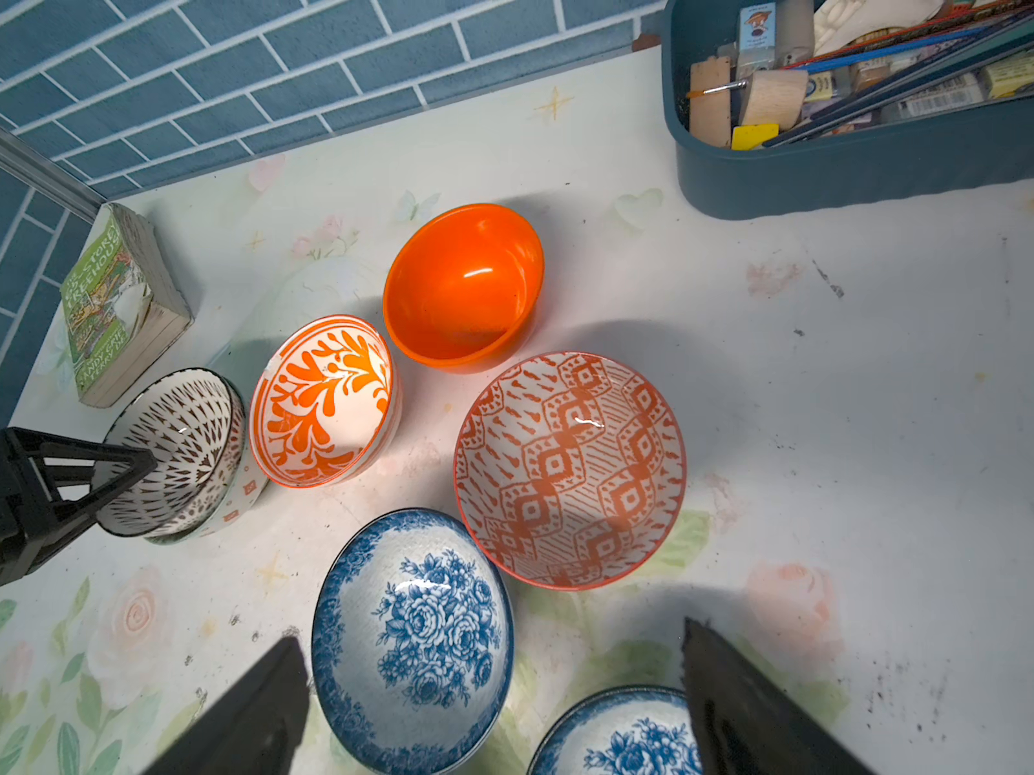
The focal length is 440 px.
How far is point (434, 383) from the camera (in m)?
0.33
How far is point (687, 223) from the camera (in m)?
0.30
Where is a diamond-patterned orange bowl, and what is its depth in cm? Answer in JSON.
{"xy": [570, 469], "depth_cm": 26.9}
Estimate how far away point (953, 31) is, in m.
0.26
